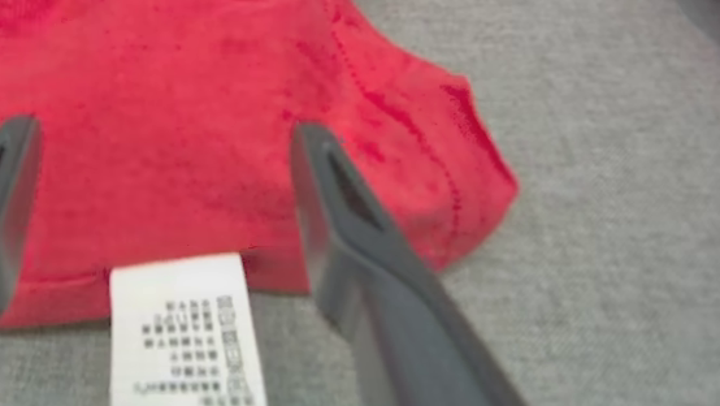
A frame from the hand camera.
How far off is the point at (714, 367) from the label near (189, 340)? ~0.099 metres
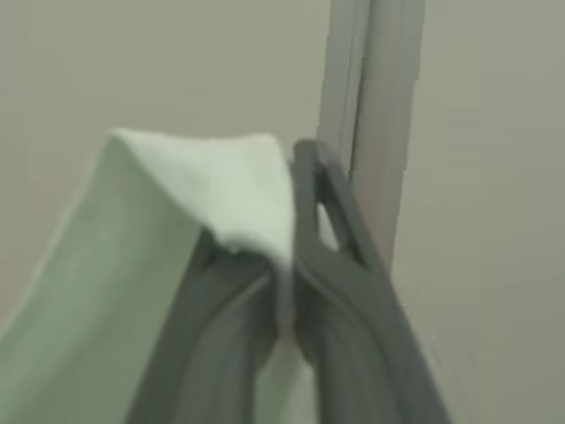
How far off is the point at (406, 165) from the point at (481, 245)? ~0.095 metres
